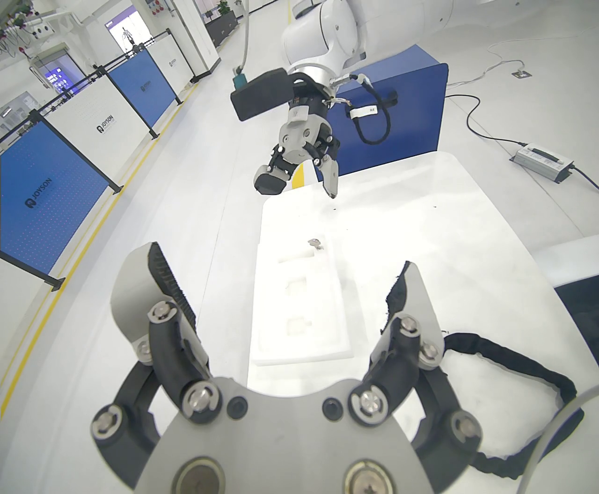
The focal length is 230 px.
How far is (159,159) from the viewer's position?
313.1cm

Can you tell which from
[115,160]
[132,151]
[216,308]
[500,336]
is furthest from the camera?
[132,151]

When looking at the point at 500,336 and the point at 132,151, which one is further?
the point at 132,151

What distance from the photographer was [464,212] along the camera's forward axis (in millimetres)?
511

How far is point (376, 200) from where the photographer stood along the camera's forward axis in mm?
625

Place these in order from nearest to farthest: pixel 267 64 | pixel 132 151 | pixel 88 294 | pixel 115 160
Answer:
pixel 88 294 → pixel 115 160 → pixel 132 151 → pixel 267 64

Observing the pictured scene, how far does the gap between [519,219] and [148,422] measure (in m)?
1.549

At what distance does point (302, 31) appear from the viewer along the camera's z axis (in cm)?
29.3

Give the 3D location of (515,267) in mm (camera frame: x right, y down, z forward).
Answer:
(445, 31, 409)

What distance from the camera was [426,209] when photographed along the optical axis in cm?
55.2

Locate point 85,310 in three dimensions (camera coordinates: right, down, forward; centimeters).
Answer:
(-164.7, 48.8, 175.2)

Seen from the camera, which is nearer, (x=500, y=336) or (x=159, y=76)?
(x=500, y=336)

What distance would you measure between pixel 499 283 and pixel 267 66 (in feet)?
15.705

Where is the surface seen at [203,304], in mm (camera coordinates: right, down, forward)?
(-520, 331, 1392)

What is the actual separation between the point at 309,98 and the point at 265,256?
38.0cm

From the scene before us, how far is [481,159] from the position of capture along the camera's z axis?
131.8cm

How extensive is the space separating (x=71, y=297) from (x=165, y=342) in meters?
2.721

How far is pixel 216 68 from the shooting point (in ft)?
17.413

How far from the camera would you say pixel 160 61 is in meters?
4.071

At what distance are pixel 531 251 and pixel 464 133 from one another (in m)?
1.006

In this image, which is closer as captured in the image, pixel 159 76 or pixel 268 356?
pixel 268 356

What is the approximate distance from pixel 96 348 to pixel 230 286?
106.5cm

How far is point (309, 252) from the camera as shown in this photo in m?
0.559
